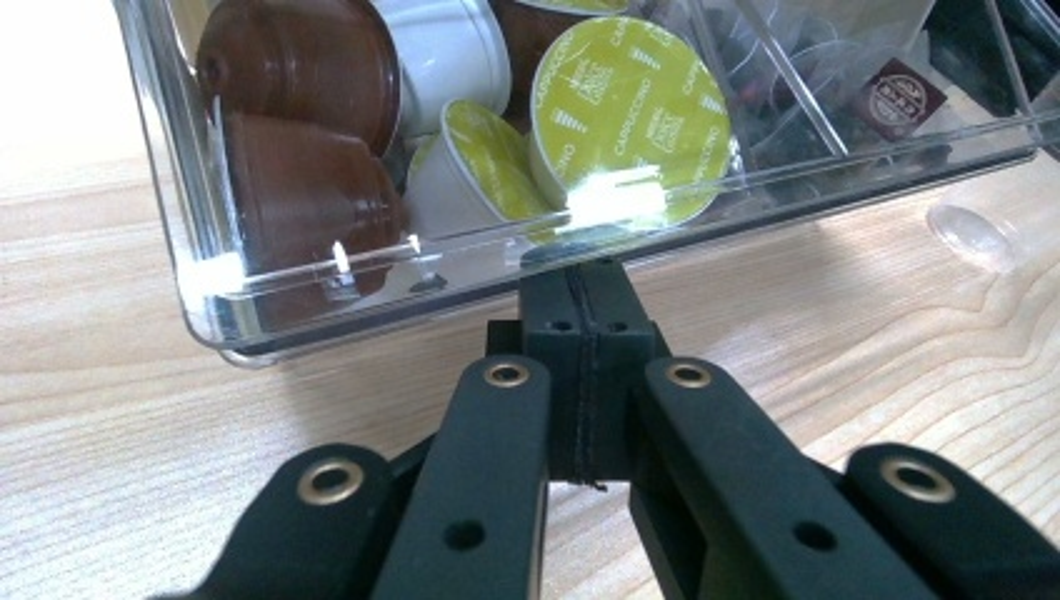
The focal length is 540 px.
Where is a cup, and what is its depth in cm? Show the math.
Location: (443, 31)
Opposite edges: (401, 67), (504, 47)
Apparent size = √((504 - 401)² + (67 - 47)²) = 105 px
Physical size ≈ 2.9 cm
Distance from the camera = focal length × physical size / apparent size = 540 × 2.9 / 105 = 14.9 cm
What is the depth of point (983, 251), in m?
0.278
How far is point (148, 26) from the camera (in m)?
0.097
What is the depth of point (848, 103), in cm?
16.8
